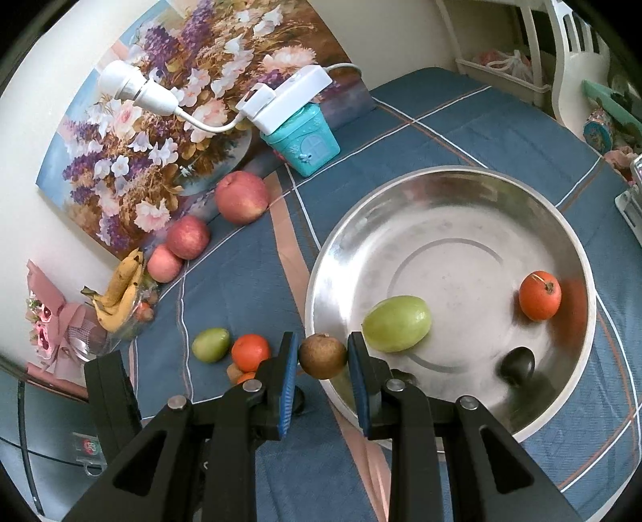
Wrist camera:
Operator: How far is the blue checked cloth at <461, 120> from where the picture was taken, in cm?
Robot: 24.5
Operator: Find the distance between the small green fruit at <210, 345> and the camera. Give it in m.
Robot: 0.248
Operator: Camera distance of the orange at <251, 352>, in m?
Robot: 0.217
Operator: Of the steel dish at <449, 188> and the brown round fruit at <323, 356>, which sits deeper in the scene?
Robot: steel dish
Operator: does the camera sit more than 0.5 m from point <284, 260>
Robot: no
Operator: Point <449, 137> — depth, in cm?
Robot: 24.3
